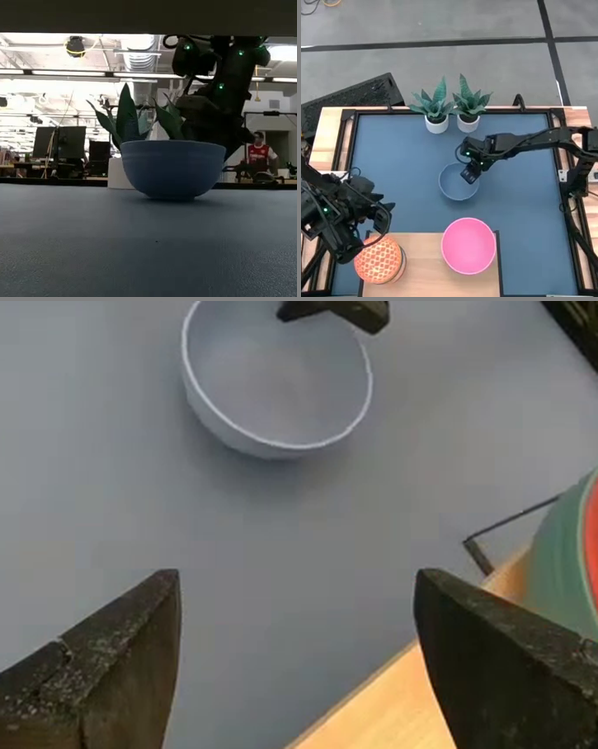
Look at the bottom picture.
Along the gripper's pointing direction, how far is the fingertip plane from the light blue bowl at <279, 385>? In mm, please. about 409 millimeters
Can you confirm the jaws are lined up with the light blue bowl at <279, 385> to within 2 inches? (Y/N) Y
